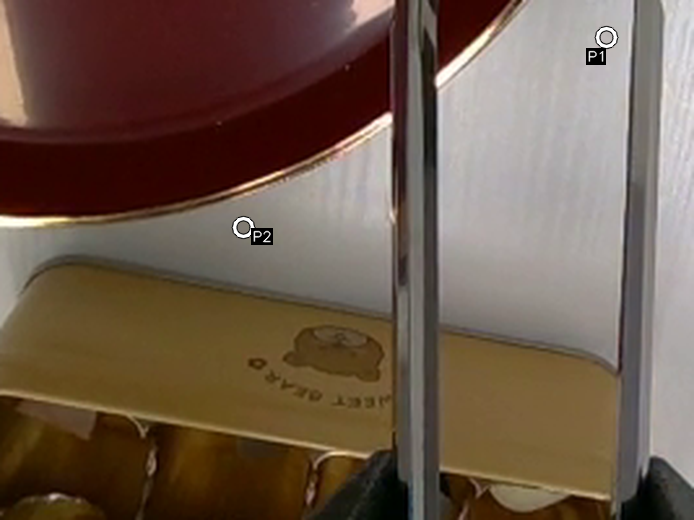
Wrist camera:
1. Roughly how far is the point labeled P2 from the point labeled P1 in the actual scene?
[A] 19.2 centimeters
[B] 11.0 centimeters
[B]
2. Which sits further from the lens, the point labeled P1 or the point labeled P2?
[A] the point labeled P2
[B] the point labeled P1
[A]
